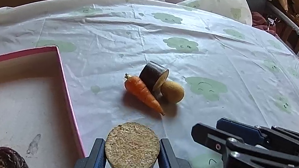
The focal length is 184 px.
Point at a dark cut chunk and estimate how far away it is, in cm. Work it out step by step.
Position in the image: (152, 73)
Opposite edges: (147, 88), (159, 65)
Size in the image = √((159 - 147)² + (88 - 65)²) = 26 px
Actual size ≈ 3.1 cm
Depth = focal length × actual size / size in the image = 184 × 3.1 / 26 = 21.9 cm
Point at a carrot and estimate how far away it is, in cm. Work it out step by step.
Position in the image: (143, 93)
Opposite edges: (124, 75), (159, 114)
Size in the image = √((159 - 124)² + (114 - 75)²) = 52 px
Actual size ≈ 6.0 cm
Depth = focal length × actual size / size in the image = 184 × 6.0 / 52 = 21.2 cm
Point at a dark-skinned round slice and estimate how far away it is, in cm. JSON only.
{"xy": [132, 146], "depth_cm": 11.2}
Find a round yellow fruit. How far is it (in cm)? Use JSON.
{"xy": [172, 91], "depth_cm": 20.5}
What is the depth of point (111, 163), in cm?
10.5
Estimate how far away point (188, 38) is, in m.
0.32
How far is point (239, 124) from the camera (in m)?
0.17
